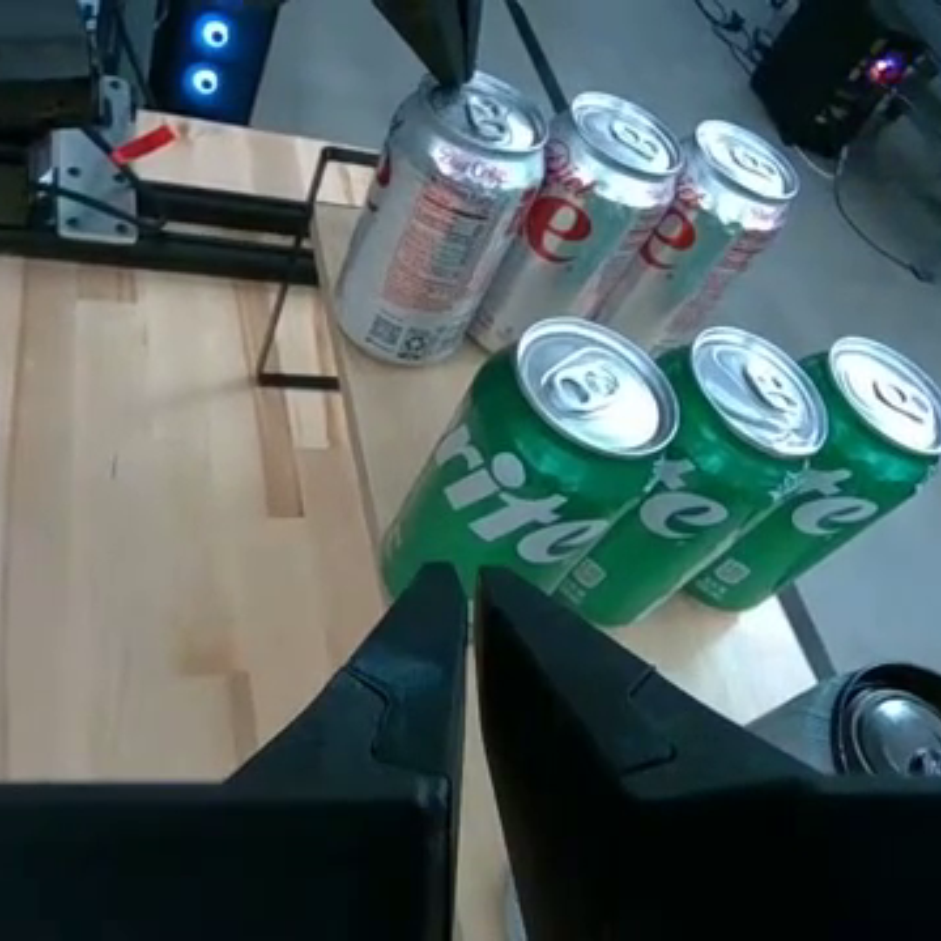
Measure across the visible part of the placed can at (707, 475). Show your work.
Physical span ≈ 11.5 cm
Opposite edges: (647, 613), (767, 342)
Span in the image = √((767 − 647)² + (613 − 342)²) = 296 px
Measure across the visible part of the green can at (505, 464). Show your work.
Physical span ≈ 5.8 cm
Opposite edges: (446, 431), (610, 524)
Span in the image = √((610 − 446)² + (524 − 431)²) = 189 px
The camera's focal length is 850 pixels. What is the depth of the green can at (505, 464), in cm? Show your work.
Depth = focal length × physical span / span in the image = 850 × 5.8 / 189 = 26.1 cm
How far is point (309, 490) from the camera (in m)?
0.530
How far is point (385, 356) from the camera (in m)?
0.402
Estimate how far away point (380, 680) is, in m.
0.072
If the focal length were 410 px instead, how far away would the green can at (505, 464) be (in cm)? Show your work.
Depth = focal length × physical span / span in the image = 410 × 5.8 / 189 = 12.6 cm
